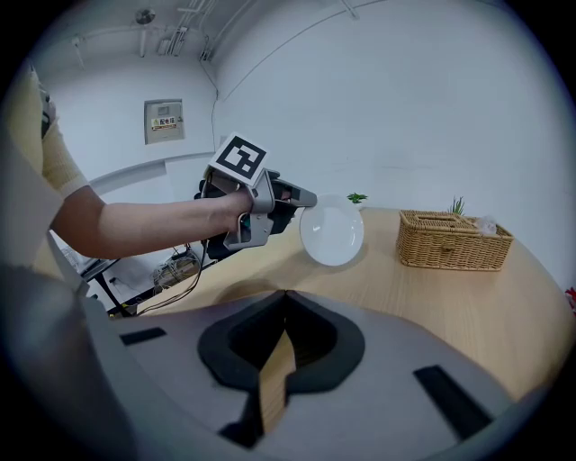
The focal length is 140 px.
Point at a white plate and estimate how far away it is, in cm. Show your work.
Position in the image: (333, 226)
Edge pixels: (331, 194), (331, 265)
Span in the image = 265 - 194 = 71 px
Real span ≈ 14.8 cm
Depth = focal length × real span / span in the image = 140 × 14.8 / 71 = 29.2 cm
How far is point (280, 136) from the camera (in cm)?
97.1
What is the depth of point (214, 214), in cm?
18.1
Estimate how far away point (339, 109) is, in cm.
63.6
